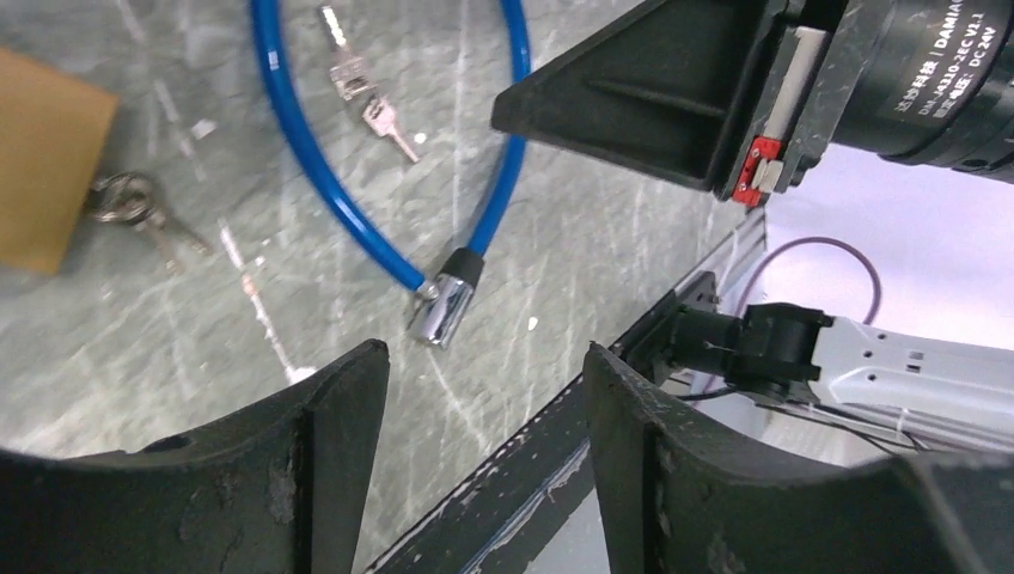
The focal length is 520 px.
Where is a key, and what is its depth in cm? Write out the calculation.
Pixel: (378, 114)
Edge pixels: (370, 103), (417, 161)
Size in pixels = sqrt((417 - 370)^2 + (161 - 103)^2) = 75 px
True size ≈ 3.9 cm
Distance from the camera = focal length * true size / size in pixels = 520 * 3.9 / 75 = 27.0 cm
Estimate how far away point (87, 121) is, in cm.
17.4
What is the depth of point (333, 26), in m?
0.248
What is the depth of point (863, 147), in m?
0.165
